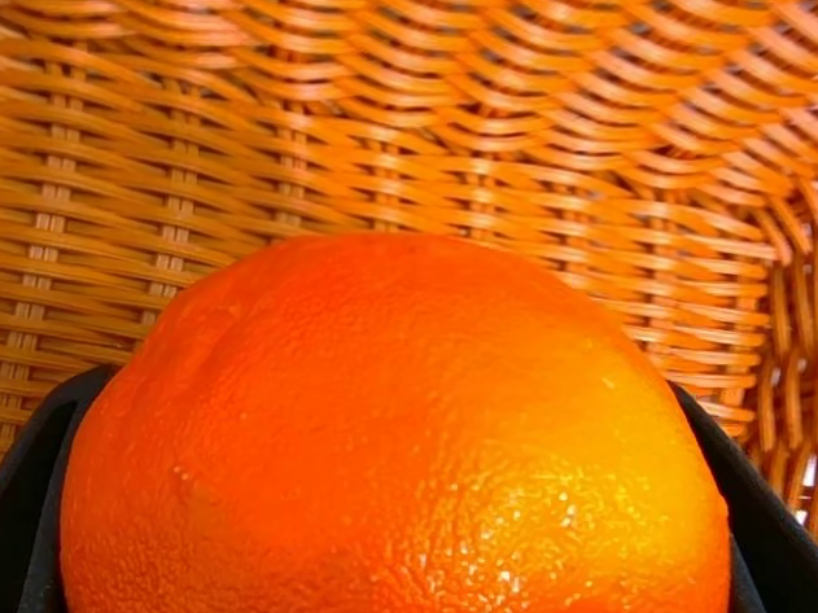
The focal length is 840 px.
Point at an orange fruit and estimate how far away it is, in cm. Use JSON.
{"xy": [399, 542], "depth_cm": 6.8}
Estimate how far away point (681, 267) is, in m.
0.193
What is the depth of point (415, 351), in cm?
7.3
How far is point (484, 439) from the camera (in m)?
0.070
